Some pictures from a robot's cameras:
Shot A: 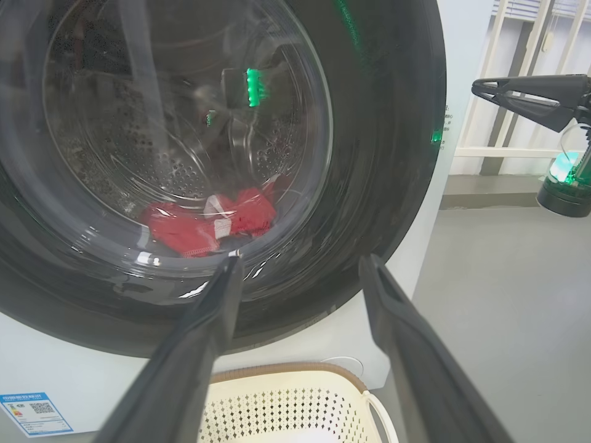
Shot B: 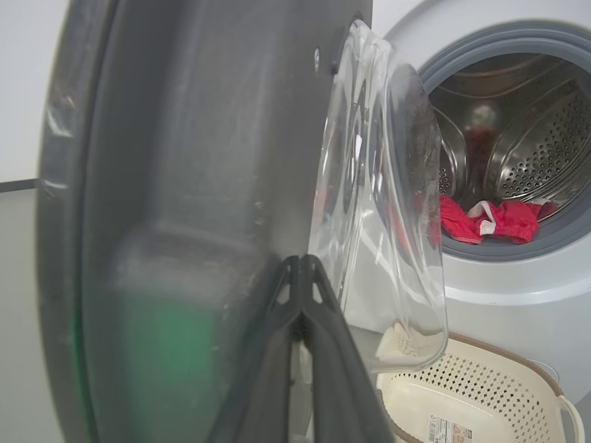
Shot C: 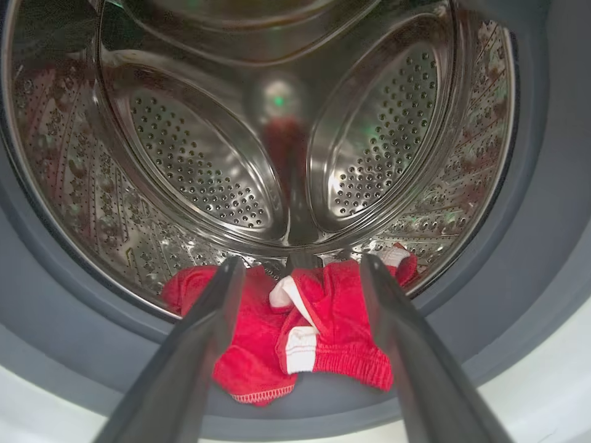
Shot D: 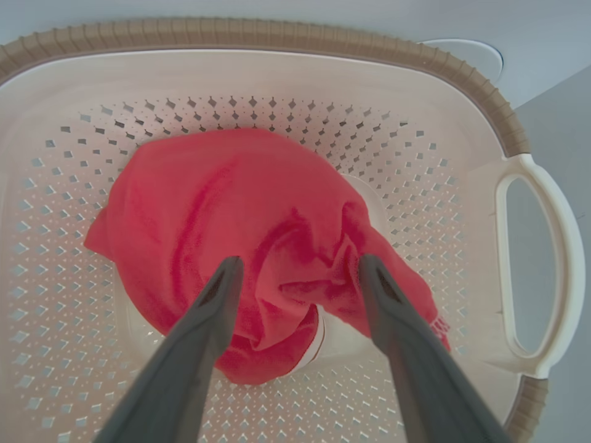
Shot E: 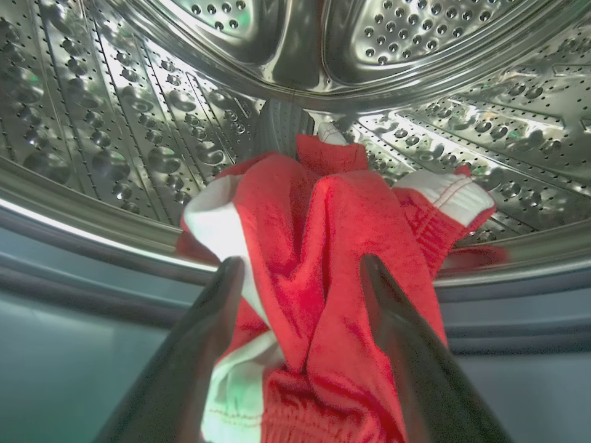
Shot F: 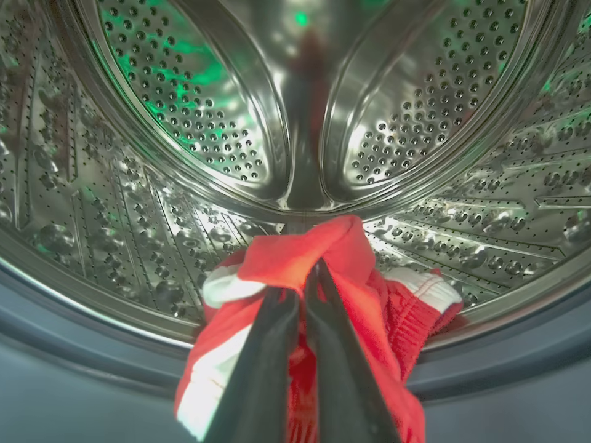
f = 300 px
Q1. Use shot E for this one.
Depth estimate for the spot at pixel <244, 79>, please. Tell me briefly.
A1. 12.9 inches.

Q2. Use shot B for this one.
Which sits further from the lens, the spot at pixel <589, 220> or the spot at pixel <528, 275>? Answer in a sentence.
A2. It would be the spot at pixel <528, 275>.

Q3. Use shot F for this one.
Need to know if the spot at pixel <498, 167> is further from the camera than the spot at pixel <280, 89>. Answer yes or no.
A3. No.

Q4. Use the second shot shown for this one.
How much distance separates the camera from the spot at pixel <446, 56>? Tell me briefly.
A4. Roughly 15.9 inches.

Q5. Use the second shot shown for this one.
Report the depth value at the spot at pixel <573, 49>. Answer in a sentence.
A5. The depth is 13.5 inches.

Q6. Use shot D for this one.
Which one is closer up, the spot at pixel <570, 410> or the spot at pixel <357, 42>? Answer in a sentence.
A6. The spot at pixel <357, 42> is nearer the lens.

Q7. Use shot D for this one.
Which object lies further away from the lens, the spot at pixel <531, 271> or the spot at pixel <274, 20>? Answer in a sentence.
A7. The spot at pixel <531, 271> is more distant.

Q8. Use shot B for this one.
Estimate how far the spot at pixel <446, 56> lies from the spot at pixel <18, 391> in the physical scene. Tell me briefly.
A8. About 37.6 inches apart.

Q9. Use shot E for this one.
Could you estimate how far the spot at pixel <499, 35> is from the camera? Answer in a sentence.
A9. I'd estimate 10.6 inches.

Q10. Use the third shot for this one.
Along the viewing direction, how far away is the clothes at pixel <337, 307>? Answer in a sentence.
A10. The clothes at pixel <337, 307> sit about 8.0 inches away.

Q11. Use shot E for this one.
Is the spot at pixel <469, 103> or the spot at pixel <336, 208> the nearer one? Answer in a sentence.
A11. I'd say the spot at pixel <336, 208>.

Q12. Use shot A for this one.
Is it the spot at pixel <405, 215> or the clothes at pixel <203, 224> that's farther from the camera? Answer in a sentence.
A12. It would be the clothes at pixel <203, 224>.

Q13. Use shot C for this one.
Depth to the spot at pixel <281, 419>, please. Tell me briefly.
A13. 7.7 inches or so.

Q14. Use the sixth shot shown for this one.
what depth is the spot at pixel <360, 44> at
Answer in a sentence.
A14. Its depth is about 13.1 inches.

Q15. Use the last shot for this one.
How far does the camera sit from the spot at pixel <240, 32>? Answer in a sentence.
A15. It's 13.2 inches away.

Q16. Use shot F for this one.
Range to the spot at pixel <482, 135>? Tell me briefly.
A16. 12.6 inches, roughly.

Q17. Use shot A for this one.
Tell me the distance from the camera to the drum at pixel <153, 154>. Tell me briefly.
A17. Depth: 14.8 inches.

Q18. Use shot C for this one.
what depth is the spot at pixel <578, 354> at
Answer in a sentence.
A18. It's 6.4 inches away.

